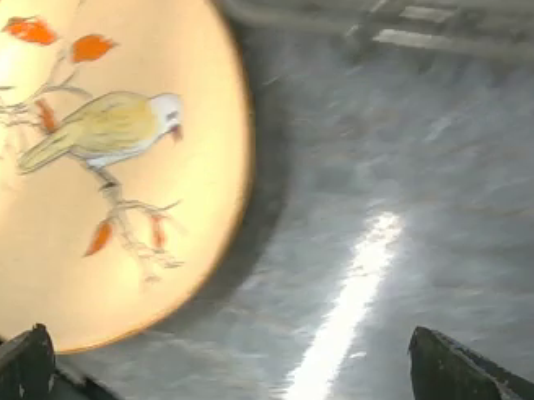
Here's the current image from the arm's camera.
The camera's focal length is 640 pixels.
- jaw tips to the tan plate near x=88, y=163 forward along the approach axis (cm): 17
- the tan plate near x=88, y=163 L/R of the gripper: left
